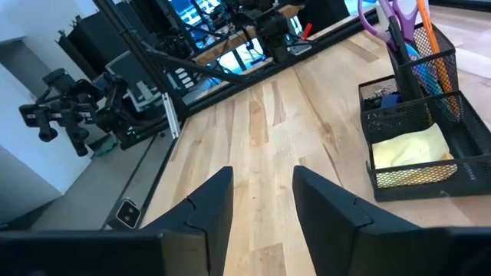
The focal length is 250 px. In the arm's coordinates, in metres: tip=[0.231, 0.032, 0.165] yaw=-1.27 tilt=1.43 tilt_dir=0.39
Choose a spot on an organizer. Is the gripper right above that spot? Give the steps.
Organizer: at (446, 110)
Where the gripper would land: below the image
Offset right in the image: about 0.170 m
Offset up in the image: about 0.182 m
Image right, in the arm's axes = (cos(yaw), sin(yaw)) = (cos(-1.27), sin(-1.27)) = (0.296, -0.955)
Image up, in the arm's axes = (-sin(yaw), cos(yaw)) = (0.955, 0.296)
Move = offset right * image right + offset up * image up = 0.170 * (0.296, -0.955) + 0.182 * (0.955, 0.296) = (0.224, -0.108) m
New position = tip + move = (0.231, 0.032) + (0.224, -0.108) = (0.455, -0.076) m
Length of the move = sqrt(0.224^2 + (-0.108)^2) = 0.249 m
Lined up (within 0.02 m)? 0.249 >= 0.02, so no
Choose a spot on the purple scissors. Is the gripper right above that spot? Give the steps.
Purple scissors: at (404, 19)
Where the gripper would land: below the image
Offset right in the image: about 0.196 m
Offset up in the image: about 0.276 m
Image right, in the arm's axes = (cos(yaw), sin(yaw)) = (cos(-1.27), sin(-1.27)) = (0.296, -0.955)
Image up, in the arm's axes = (-sin(yaw), cos(yaw)) = (0.955, 0.296)
Move = offset right * image right + offset up * image up = 0.196 * (0.296, -0.955) + 0.276 * (0.955, 0.296) = (0.322, -0.105) m
New position = tip + move = (0.231, 0.032) + (0.322, -0.105) = (0.553, -0.073) m
Length of the move = sqrt(0.322^2 + (-0.105)^2) = 0.339 m
Lined up (within 0.02 m)? 0.339 >= 0.02, so no
